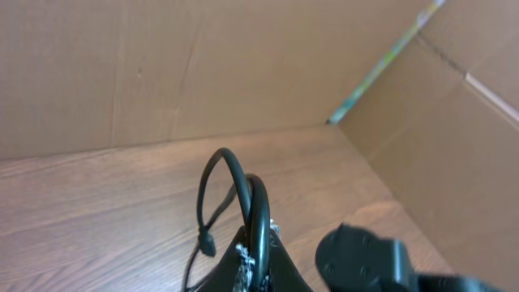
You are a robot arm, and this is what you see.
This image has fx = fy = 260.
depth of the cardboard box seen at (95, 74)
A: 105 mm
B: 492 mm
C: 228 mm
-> B
